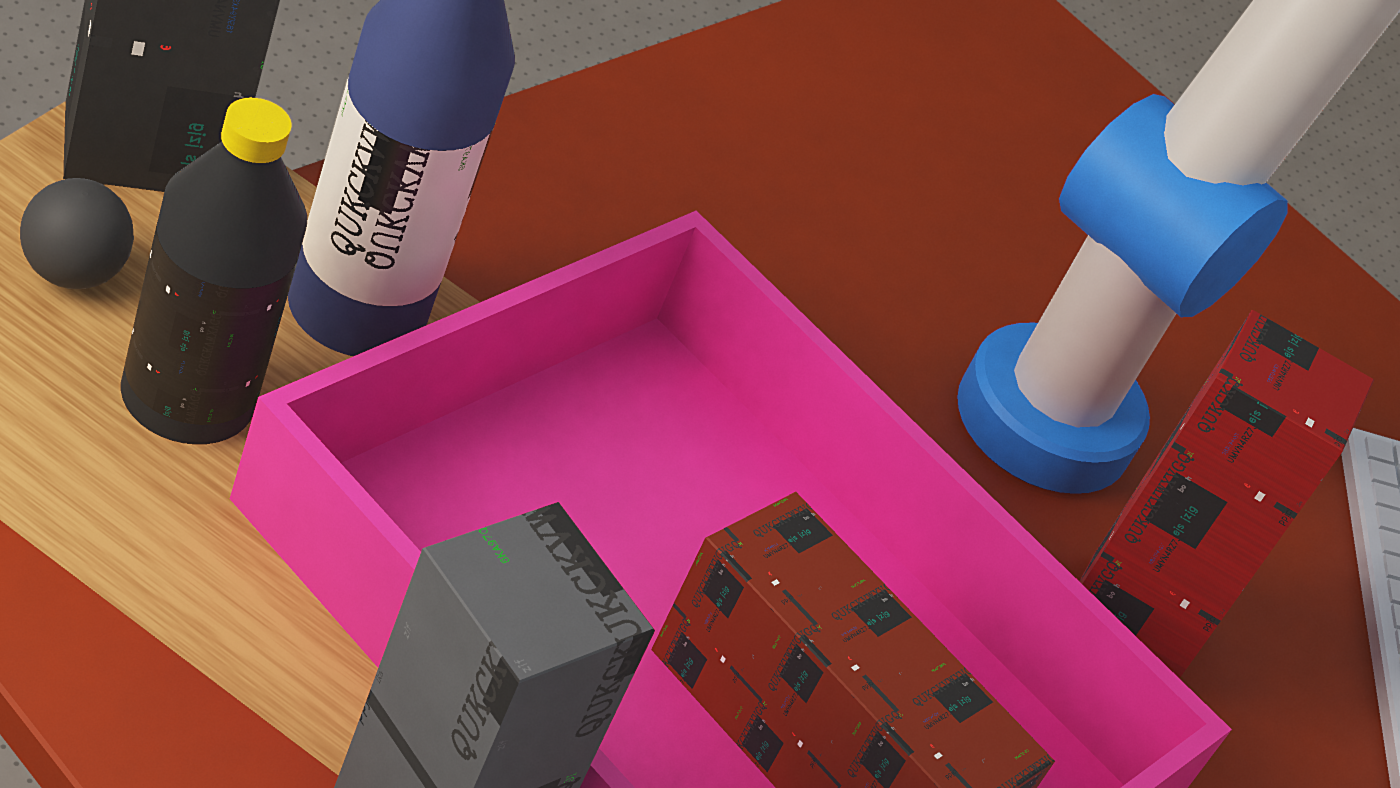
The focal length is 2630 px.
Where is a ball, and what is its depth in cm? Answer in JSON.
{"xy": [76, 233], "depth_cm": 131.7}
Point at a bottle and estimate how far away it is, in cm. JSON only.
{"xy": [216, 282], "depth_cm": 123.1}
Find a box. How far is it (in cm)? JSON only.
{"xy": [1225, 488], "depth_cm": 131.2}
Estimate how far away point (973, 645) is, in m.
1.378
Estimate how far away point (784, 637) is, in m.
1.229
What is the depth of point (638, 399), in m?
1.426
